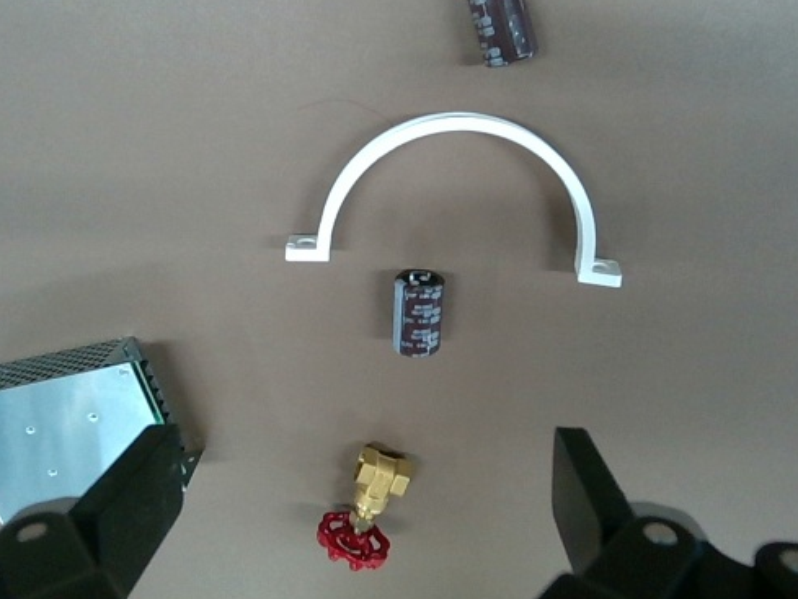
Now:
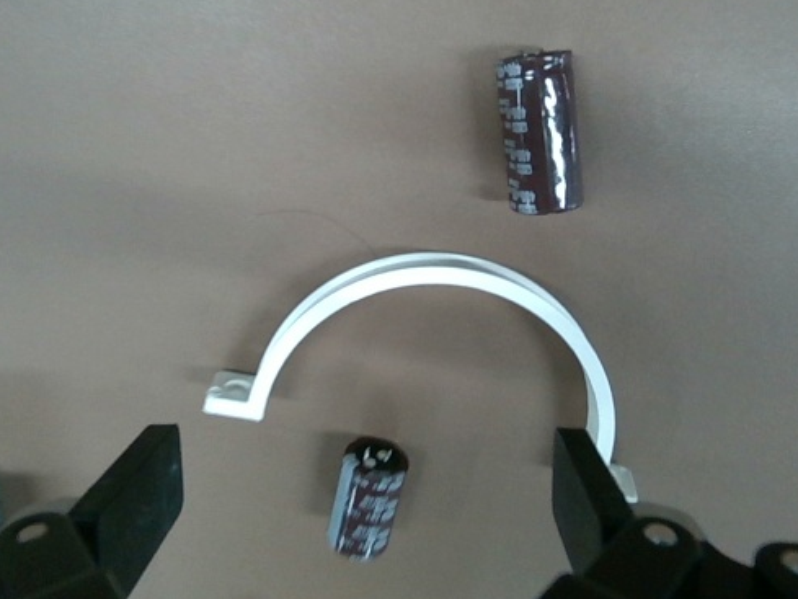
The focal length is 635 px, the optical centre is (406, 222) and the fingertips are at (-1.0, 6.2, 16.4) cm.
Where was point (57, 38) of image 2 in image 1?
[128, 0]
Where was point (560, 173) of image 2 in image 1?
[516, 30]
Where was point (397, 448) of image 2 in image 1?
[433, 272]
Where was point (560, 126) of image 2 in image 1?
out of view
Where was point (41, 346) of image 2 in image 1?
[155, 241]
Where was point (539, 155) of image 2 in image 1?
[498, 19]
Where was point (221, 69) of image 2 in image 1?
[252, 1]
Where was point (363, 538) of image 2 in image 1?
[419, 339]
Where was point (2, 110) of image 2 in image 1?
[97, 62]
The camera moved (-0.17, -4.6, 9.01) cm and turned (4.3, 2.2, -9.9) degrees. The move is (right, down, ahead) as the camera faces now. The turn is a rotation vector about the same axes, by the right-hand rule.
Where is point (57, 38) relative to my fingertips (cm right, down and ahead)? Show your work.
In image 1: (128, 0)
Lens distortion: small
Corrected for the turn = (128, 0) rotated by (-4.3, -2.2, 9.9) degrees = (144, 3)
Disparity in x = 144 - 57 = 87 px
Pixels from centre = 144 - 406 = -262 px
Depth = (focal length * move right - pixels from centre * move ahead) / disparity = (635 * (-0.17) - (-262) * 9.01) / 87 = (-107.95 - (-2360.62)) / 87 = 2252.67 / 87 = 25.9 cm
Right of the camera ~ -14.4 cm
Down from the camera ~ -7.6 cm
From the fingertips = (right, down, depth) - fingertips = (-14.4, -7.6, 25.9) - (-1.0, 6.2, 16.4) = (-13.4, -13.8, 9.5) cm
Between the fingers? no
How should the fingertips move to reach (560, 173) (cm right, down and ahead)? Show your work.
In image 1: (516, 30)
Lens distortion: small
Corrected for the turn = (516, 30) rotated by (-4.3, -2.2, 9.9) degrees = (516, 101)
Disparity in y = 101 - 173 = -72 px
Pixels from centre = 101 - 222 = -121 px
Depth = (focal length * move down - pixels from centre * move ahead) / disparity = (635 * (-4.6) - (-121) * 9.01) / (-72) = (-2921 - (-1090.21)) / (-72) = -1830.79 / (-72) = 25.4 cm
Right of the camera = (x - centre x) * depth / focal length = (560 - 406) * 25.4 / 635 = 6.2 cm
Down from the camera = (y - centre y) * depth / focal length = (173 - 222) * 25.4 / 635 = -2.0 cm
From the fingertips = (right, down, depth) - fingertips = (6.2, -2.0, 25.4) - (-1.0, 6.2, 16.4) = (7.2, -8.2, 9.0) cm
Between the fingers? no
